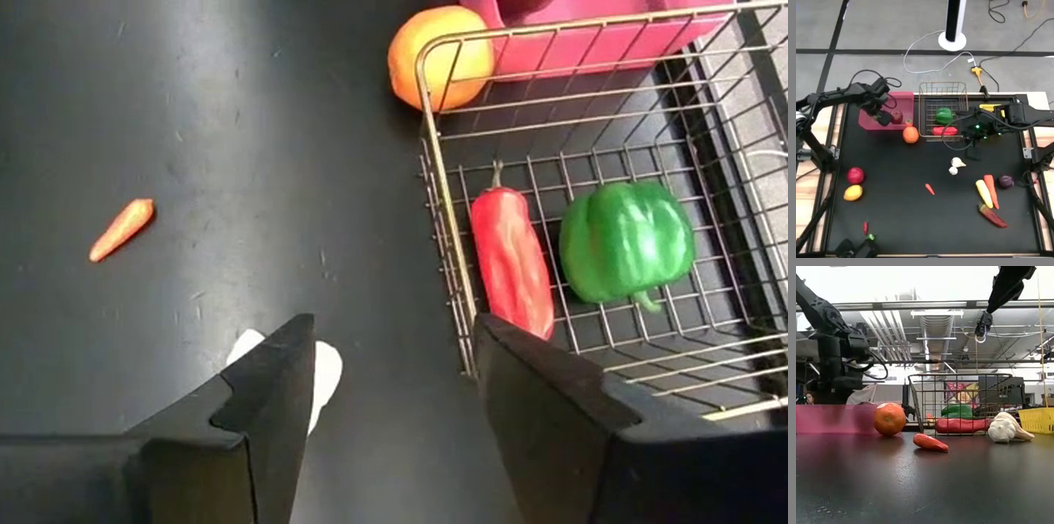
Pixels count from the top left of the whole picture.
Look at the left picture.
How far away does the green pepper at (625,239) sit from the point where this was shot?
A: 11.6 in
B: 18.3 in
A: 11.6 in
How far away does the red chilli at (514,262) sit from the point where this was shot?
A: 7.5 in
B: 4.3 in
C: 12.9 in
C: 12.9 in
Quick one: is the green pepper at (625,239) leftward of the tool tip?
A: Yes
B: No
B: No
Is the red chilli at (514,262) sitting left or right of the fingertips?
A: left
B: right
B: right
